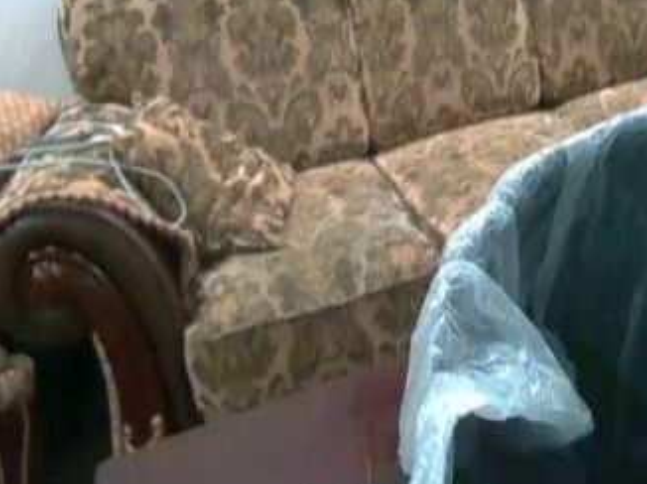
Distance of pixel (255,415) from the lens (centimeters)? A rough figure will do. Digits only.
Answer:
88
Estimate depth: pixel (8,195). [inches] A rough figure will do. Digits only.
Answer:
48
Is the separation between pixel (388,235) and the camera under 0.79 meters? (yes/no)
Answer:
no
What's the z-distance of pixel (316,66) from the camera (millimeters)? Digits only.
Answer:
1791
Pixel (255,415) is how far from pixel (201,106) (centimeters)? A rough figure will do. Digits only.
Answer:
99
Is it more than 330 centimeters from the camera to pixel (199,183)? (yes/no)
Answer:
no
